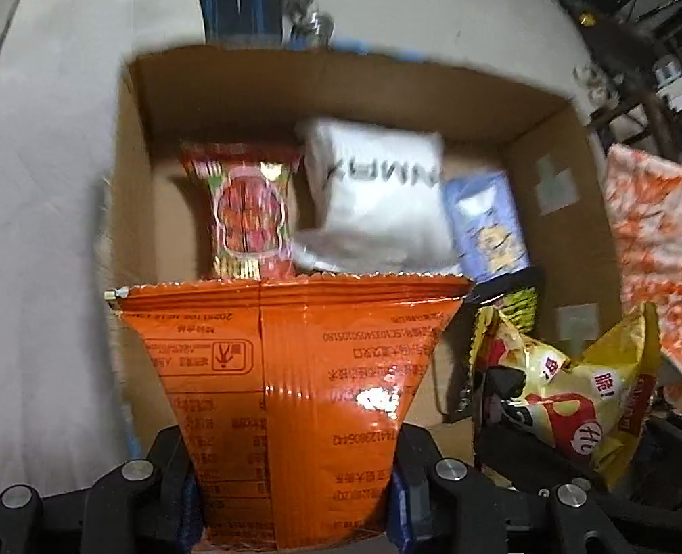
the orange bag seen at [287, 378] z distance from camera = 0.076 m
the point at [51, 80] / the point at [103, 220] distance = 0.144 m
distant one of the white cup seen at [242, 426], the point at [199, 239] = no white cup visible
farther one between the point at [553, 207] and the point at [354, 32] = the point at [354, 32]
